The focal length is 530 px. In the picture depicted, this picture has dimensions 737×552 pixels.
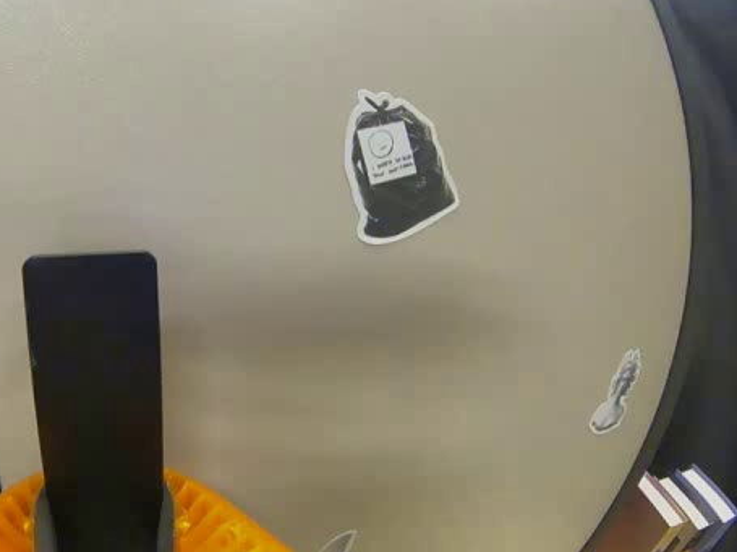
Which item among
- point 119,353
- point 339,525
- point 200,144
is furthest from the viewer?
point 339,525

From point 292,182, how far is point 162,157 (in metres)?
0.044

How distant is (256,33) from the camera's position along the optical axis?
157mm

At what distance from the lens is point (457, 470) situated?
0.672 ft

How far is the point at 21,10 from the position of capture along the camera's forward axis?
125 mm

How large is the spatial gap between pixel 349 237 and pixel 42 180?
4.11 inches

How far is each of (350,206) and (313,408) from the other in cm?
7.9

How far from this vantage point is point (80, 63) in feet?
0.445

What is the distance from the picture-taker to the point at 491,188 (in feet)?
0.621

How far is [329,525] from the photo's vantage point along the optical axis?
7.37 inches

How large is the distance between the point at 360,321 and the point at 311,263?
0.094 ft

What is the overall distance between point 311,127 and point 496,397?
0.448 ft

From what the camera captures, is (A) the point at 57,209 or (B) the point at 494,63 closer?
(A) the point at 57,209

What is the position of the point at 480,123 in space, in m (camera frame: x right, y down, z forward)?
(0.047, -0.060, 0.186)

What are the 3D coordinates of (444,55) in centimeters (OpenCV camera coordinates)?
(3.7, -8.9, 18.1)

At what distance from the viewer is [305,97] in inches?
6.52

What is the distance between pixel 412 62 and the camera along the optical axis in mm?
176

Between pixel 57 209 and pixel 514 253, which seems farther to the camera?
pixel 514 253

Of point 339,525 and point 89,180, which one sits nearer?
point 89,180

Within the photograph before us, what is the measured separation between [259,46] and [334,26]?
30 mm

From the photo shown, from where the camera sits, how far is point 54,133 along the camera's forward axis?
0.136m

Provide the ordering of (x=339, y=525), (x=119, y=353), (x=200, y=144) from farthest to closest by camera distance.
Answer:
(x=339, y=525), (x=200, y=144), (x=119, y=353)

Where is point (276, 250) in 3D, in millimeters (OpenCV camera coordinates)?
(-30, -10, 167)
